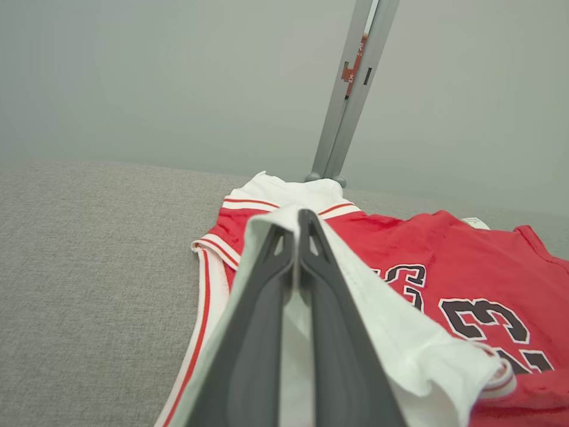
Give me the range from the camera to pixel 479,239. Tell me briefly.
33.0 centimetres.

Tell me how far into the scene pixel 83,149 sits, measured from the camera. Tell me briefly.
About 63.5 centimetres.

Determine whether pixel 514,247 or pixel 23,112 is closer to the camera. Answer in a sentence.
It looks like pixel 514,247 is nearer.

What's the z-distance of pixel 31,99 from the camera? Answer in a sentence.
It's 56.5 centimetres away.

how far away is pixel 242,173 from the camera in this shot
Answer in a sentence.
That's 70.0 centimetres.

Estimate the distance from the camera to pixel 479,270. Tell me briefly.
Estimated at 29.6 centimetres.

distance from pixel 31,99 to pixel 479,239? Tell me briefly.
Around 82.6 centimetres.

